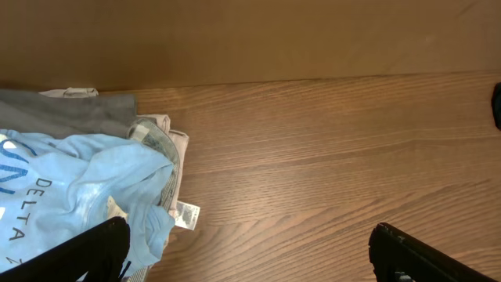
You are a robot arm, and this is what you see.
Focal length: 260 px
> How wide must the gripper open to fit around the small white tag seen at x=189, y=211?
~0.034 meters
